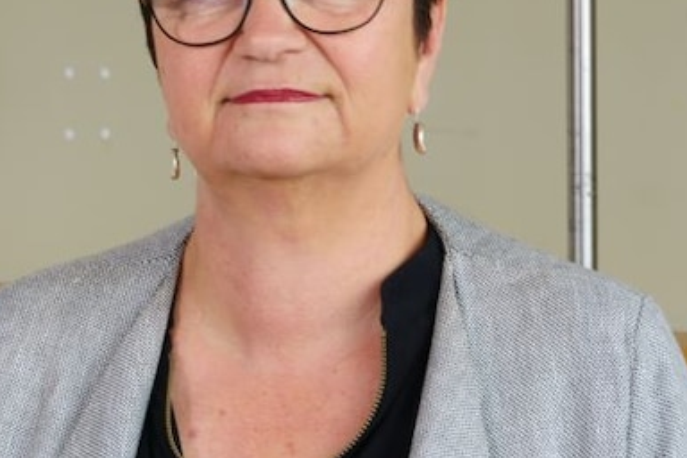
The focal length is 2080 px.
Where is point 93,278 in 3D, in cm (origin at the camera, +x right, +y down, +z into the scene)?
(-18, 4, 152)

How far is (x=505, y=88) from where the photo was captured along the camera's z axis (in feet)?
7.05

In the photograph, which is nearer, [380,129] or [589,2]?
[380,129]

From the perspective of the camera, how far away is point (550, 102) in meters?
2.13

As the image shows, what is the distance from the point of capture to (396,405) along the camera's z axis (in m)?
1.39

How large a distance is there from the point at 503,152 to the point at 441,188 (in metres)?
0.08

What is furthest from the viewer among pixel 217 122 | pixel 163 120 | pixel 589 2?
pixel 163 120

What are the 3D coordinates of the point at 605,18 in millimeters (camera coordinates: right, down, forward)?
(258, -208, 2079)

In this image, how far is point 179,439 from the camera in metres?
1.43

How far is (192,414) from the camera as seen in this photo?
56.9 inches

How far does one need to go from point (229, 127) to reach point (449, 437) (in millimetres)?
242

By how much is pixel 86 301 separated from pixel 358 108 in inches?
11.2

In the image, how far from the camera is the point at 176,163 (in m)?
1.55

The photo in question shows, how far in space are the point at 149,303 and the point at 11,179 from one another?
104cm

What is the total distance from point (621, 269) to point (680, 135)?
15cm

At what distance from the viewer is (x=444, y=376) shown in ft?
4.44

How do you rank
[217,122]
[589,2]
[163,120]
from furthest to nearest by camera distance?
[163,120] > [589,2] > [217,122]

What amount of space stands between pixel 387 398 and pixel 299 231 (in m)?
0.13

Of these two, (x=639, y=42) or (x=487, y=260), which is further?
(x=639, y=42)

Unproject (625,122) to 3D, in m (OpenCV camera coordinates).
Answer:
(0.28, -0.11, 2.08)

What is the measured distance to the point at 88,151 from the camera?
7.93 feet

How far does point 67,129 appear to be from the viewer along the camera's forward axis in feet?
7.99

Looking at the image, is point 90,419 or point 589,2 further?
point 589,2
